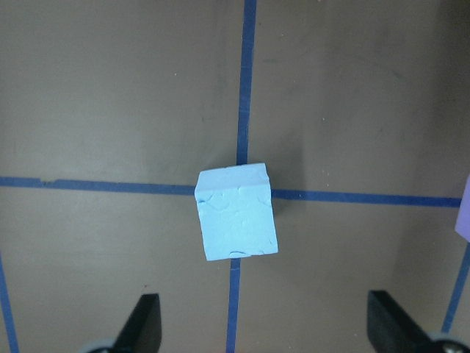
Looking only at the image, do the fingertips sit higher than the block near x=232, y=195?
No.
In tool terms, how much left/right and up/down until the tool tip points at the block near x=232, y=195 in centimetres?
The offset is 1.5 centimeters left and 3.1 centimeters up.
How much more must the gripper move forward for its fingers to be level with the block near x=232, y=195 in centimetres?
Something like 11.0 centimeters.
